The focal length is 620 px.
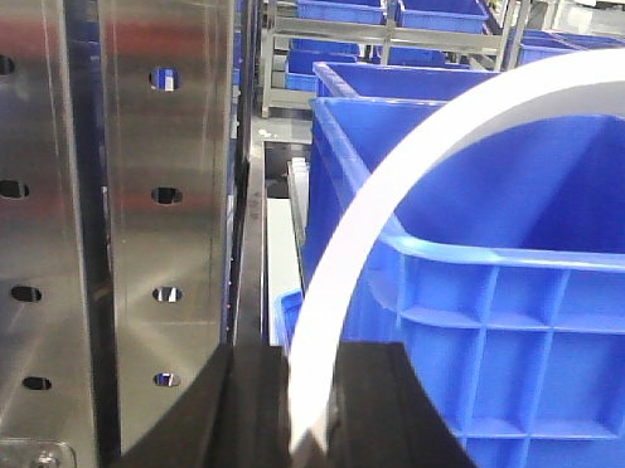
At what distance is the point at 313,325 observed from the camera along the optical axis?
0.10m

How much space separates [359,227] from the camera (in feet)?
0.34

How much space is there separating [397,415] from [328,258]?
0.097 feet

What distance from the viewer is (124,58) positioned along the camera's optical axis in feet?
0.76

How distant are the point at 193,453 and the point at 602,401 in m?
0.24

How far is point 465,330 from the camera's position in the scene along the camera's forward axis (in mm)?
250

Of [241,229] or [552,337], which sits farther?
[241,229]

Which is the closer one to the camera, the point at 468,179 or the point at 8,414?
the point at 8,414

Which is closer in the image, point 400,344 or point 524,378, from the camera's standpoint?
point 400,344

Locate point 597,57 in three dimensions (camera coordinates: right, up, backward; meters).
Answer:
(0.050, 0.031, -0.110)

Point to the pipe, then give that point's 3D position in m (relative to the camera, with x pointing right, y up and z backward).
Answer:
(463,121), at (0.026, 0.019, -0.108)

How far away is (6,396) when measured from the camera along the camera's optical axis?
0.29 metres

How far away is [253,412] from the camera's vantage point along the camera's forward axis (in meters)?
0.09

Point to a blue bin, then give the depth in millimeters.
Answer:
(514,349), 255 millimeters

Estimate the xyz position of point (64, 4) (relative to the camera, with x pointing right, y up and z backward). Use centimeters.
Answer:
(-8.8, 8.2, -22.1)

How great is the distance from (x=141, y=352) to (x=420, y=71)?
2.728 feet

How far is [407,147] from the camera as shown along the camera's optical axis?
0.11 metres

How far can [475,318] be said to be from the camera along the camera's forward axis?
0.25m

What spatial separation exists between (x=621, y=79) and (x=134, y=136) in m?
0.18
